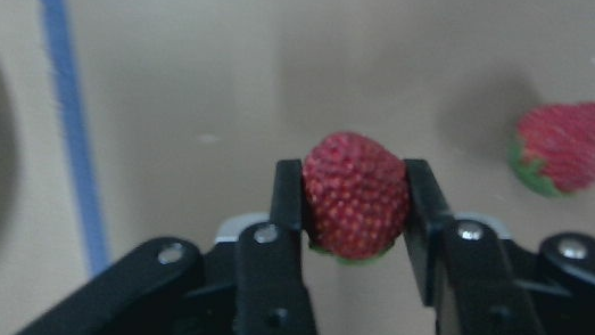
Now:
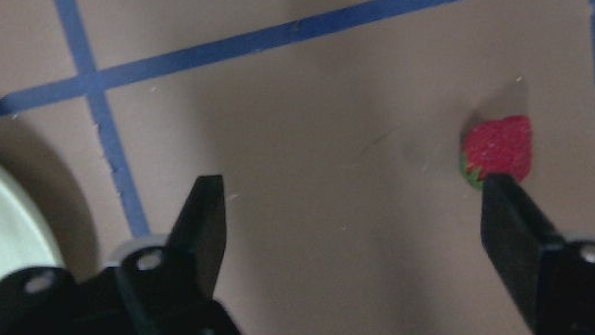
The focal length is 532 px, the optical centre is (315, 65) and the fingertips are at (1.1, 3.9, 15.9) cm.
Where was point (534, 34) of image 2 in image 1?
out of view
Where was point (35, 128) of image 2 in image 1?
out of view
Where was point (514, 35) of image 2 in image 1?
out of view
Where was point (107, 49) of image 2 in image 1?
out of view
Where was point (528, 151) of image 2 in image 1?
out of view
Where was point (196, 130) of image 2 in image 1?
[175, 39]
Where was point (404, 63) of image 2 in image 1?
[460, 8]
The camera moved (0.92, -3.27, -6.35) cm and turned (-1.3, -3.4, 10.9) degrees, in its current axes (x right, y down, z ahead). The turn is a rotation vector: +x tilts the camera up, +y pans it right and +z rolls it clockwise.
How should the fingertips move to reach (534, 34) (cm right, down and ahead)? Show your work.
In image 1: out of view, so can't triangulate
Depth by eye ≈ 24.9 cm
Right of the camera = (x - centre x) · depth / focal length = (534 - 315) · 24.9 / 532 = 10.3 cm
Down from the camera = (y - centre y) · depth / focal length = (34 - 65) · 24.9 / 532 = -1.5 cm
From the fingertips = (right, down, depth) - fingertips = (10.3, -1.5, 24.9) - (1.1, 3.9, 15.9) = (9.2, -5.4, 9.0) cm
If I closed now, would that point be between the fingertips? no
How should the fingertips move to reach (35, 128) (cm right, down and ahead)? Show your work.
In image 1: out of view, so can't triangulate
Depth by eye ≈ 25.7 cm
Right of the camera = (x - centre x) · depth / focal length = (35 - 315) · 25.7 / 532 = -13.5 cm
Down from the camera = (y - centre y) · depth / focal length = (128 - 65) · 25.7 / 532 = 3.0 cm
From the fingertips = (right, down, depth) - fingertips = (-13.5, 3.0, 25.7) - (1.1, 3.9, 15.9) = (-14.6, -0.9, 9.8) cm
If I closed now, would that point be between the fingertips? no
